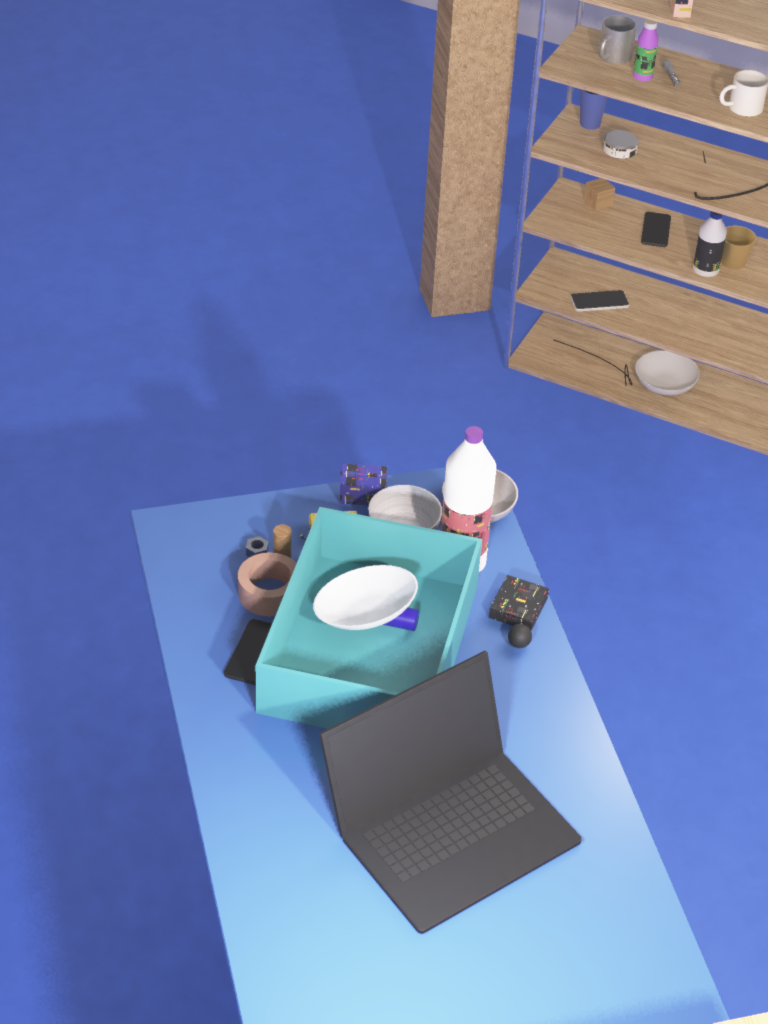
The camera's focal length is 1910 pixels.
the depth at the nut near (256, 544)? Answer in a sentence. The nut near (256, 544) lies at roughly 11.6 feet from the camera.
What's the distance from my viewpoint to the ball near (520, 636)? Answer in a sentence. By my estimate, the ball near (520, 636) is 11.0 feet from the camera.
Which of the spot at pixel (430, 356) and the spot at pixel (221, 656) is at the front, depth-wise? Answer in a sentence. Of the spot at pixel (221, 656) and the spot at pixel (430, 356), the one nearer the lens is the spot at pixel (221, 656).
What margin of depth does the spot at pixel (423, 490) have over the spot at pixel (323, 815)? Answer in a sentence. The camera's distance to the spot at pixel (423, 490) is greater than its distance to the spot at pixel (323, 815) by 1.6 feet.
